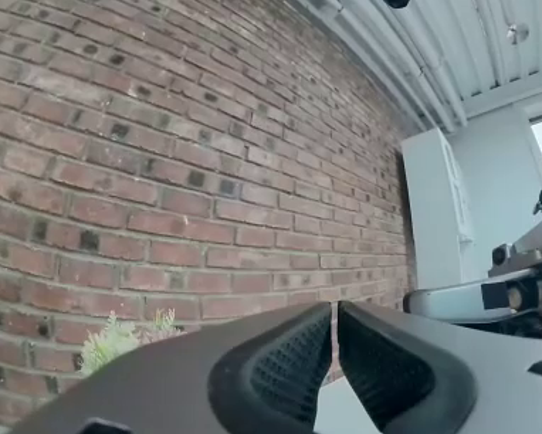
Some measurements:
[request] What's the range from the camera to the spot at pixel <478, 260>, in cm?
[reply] about 157.1 centimetres
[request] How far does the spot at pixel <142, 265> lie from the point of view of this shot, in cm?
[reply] about 45.9 centimetres
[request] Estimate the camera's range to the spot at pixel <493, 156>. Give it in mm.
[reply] about 1501 millimetres
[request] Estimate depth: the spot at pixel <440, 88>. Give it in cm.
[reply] about 139.0 centimetres
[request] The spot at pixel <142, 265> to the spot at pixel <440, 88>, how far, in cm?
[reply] about 244.8 centimetres
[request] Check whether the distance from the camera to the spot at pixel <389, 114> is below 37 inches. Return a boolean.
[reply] false
